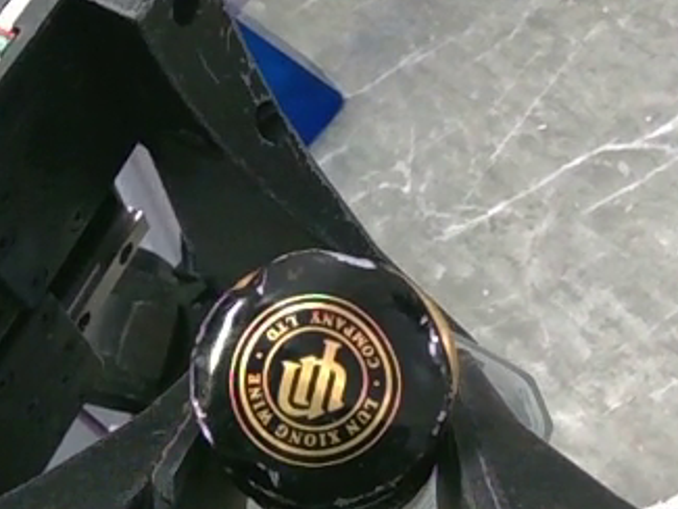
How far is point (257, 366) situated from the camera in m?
0.10

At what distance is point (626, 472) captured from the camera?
0.41m

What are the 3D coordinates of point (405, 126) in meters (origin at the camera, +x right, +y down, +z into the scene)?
(0.043, -0.081, 0.572)

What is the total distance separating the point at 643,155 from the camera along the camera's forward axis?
0.46 m

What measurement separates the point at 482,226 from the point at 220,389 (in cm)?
41.5

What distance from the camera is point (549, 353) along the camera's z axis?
45.8 centimetres

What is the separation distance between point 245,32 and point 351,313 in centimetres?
47.5

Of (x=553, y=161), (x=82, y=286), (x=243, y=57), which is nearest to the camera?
(x=243, y=57)

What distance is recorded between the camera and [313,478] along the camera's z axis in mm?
104

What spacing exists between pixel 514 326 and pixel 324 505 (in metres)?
0.38

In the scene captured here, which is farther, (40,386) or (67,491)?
(40,386)

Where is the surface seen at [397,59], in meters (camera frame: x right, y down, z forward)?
(0.039, -0.129, 0.597)

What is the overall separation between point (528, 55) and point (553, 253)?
0.13 metres

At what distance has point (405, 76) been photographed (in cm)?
58.5

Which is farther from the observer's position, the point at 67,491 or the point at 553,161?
the point at 553,161

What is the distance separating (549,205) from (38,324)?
35.7 cm

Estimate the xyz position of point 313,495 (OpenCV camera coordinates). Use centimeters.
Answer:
(-0.3, 2.8, 10.5)

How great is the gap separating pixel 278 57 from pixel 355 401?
492 mm

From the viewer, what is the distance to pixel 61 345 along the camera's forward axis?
7.37 inches

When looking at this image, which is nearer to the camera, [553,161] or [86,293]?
[86,293]

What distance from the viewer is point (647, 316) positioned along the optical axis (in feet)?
1.42

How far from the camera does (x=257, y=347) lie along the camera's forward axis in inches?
4.16

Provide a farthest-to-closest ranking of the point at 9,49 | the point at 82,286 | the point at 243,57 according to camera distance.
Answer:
1. the point at 82,286
2. the point at 243,57
3. the point at 9,49
